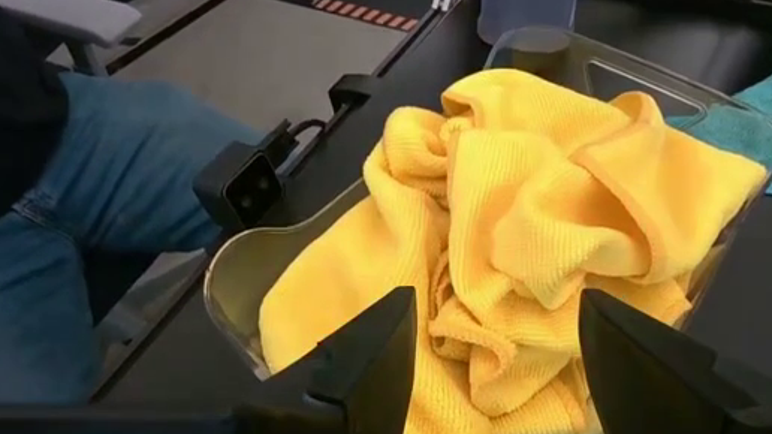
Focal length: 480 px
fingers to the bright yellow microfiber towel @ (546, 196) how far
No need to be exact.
8 centimetres

